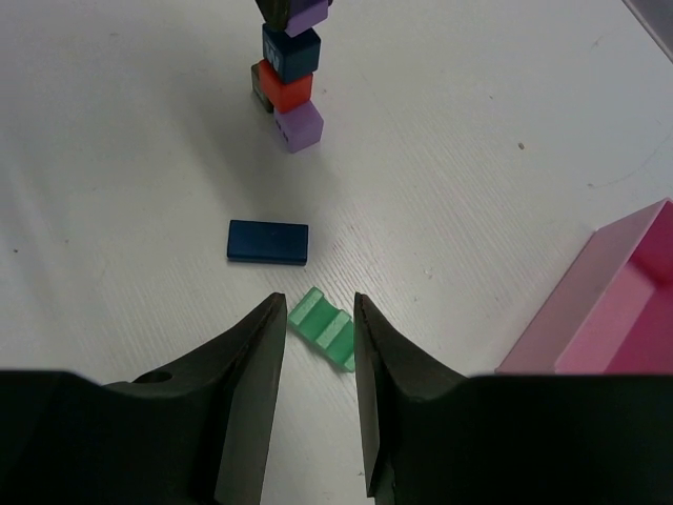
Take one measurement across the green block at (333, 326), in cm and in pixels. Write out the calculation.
Actual size ≈ 3.1 cm
Endpoints: (317, 346), (346, 313)
Size in the image = √((346 − 317)² + (346 − 313)²) = 44 px
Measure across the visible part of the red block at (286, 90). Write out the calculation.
Actual size ≈ 3.8 cm
Endpoints: (261, 83), (309, 97)
Size in the image = √((309 − 261)² + (97 − 83)²) = 50 px
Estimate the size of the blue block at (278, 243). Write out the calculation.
Actual size ≈ 5.9 cm
Endpoints: (228, 240), (307, 245)
Size in the image = √((307 − 228)² + (245 − 240)²) = 79 px
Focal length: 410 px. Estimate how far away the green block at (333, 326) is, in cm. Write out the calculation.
Depth = focal length × actual size / size in the image = 410 × 3.1 / 44 = 28.9 cm
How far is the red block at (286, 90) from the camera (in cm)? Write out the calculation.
Depth = focal length × actual size / size in the image = 410 × 3.8 / 50 = 31.2 cm
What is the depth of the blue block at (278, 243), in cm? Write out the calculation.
Depth = focal length × actual size / size in the image = 410 × 5.9 / 79 = 30.6 cm
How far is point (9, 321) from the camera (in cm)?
28.6
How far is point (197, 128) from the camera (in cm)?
34.2
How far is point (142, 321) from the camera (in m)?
0.298
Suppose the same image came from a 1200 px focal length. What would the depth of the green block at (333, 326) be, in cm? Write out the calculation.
Depth = focal length × actual size / size in the image = 1200 × 3.1 / 44 = 84.5 cm
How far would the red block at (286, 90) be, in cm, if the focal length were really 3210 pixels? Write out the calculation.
Depth = focal length × actual size / size in the image = 3210 × 3.8 / 50 = 244.0 cm
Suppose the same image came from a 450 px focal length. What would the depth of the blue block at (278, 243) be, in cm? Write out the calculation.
Depth = focal length × actual size / size in the image = 450 × 5.9 / 79 = 33.6 cm
